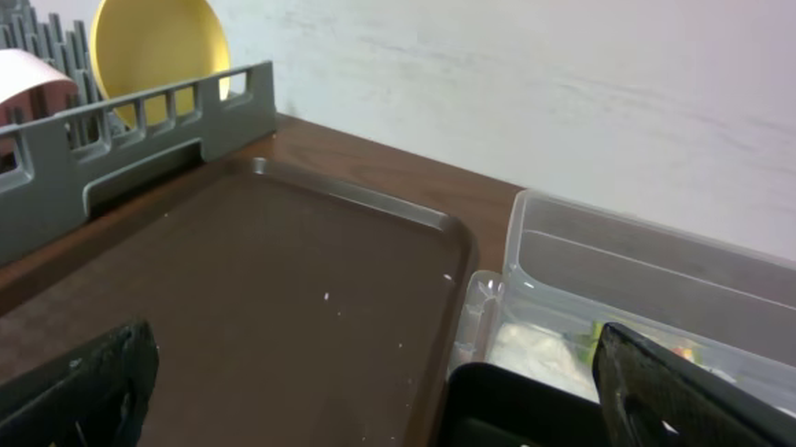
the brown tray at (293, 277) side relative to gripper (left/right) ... left
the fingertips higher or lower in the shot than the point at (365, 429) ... higher
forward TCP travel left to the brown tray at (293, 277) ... 0.241 m
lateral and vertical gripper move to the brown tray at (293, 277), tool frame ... left by 0.066 m / down by 0.145 m
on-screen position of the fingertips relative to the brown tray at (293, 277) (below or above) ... below
